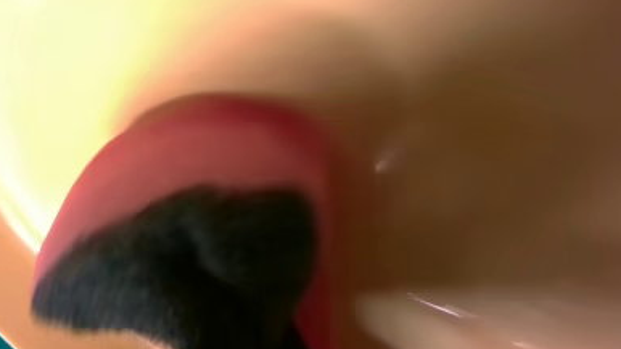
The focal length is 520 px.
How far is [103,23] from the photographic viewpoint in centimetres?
8.6

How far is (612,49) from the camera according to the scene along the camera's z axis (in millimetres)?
65

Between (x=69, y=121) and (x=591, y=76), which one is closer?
(x=591, y=76)

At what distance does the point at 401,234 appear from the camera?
8.7 cm

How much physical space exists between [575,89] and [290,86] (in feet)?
0.123

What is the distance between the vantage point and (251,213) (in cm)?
8.4

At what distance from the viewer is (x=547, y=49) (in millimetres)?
66

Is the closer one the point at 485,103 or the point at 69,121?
the point at 485,103

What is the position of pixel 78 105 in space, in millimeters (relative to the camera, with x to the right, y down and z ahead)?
(-46, -14, 98)

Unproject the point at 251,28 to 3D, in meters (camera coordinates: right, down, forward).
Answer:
(-0.009, -0.022, 0.077)

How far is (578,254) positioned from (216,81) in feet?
0.195

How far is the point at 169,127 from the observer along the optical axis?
0.090 meters

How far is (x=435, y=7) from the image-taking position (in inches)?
2.66

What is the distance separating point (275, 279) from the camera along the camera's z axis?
3.20 inches

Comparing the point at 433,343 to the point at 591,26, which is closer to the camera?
the point at 591,26

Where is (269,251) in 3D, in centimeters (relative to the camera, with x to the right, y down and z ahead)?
(-0.7, 1.2, 8.2)

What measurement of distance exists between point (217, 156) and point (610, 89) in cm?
5.5

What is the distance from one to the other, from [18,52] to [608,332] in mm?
114

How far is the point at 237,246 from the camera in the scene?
0.267 ft
